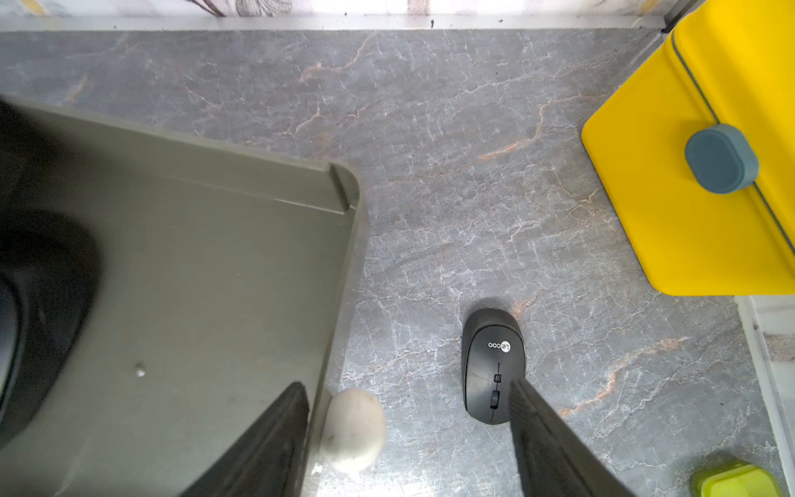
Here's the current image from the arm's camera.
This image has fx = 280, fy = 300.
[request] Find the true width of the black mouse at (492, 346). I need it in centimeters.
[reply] I'd put it at 5.8 cm.
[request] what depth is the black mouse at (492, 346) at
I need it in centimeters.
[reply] That's 25.8 cm.
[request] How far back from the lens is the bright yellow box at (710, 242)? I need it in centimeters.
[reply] 24.3 cm or so.
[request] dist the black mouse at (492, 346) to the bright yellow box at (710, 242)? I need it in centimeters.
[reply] It comes to 20.6 cm.
